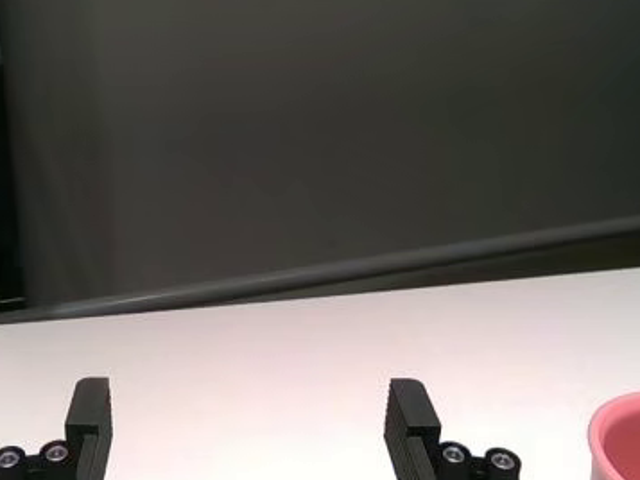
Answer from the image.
### How far off is the point at column 273, row 344 from whoever took this picture (cm)? Leave out the unit.
41.6

### When you look at this picture and think about how far things are from the camera, which would you say is nearer, the point at column 581, row 8 or the point at column 15, row 317?
point at column 15, row 317

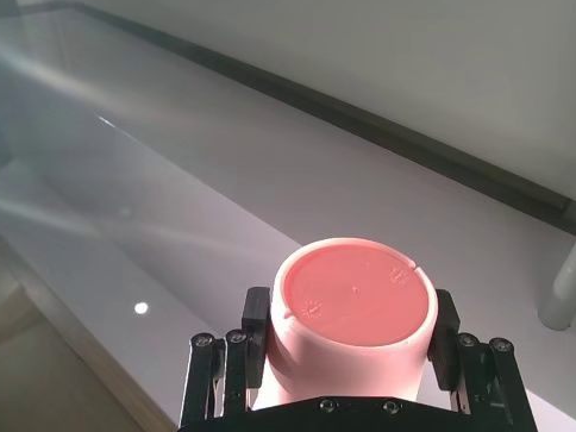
### How far off is the point at column 424, row 239 from whoever took this picture (cm)? Leave out the unit.
80.7

### When you look at this picture and think about how far things are from the camera, which would you say is nearer, the point at column 321, row 299 or the point at column 144, row 382?
point at column 321, row 299

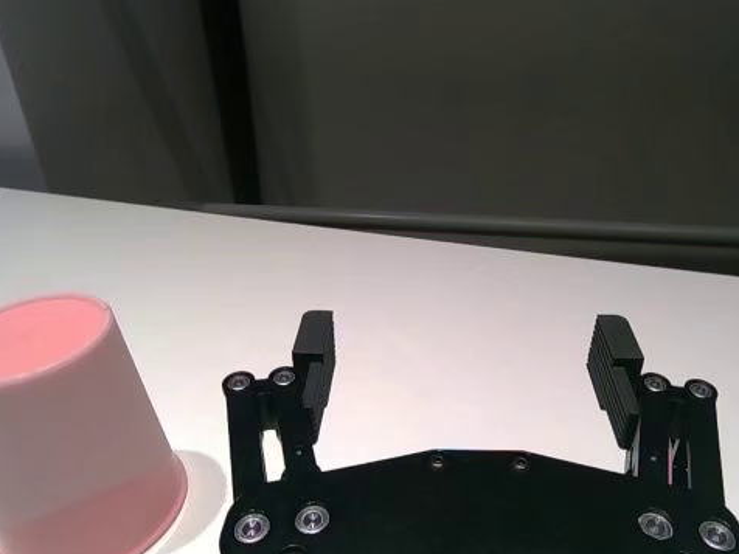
### How far off is the point at column 360, row 514 from whoever took this picture (cm)? Leave out the unit.
10.8

### When you look at this picture and think about how far things are from the camera, which would you say is nearer, the point at column 545, row 2 or the point at column 179, row 261?
point at column 179, row 261

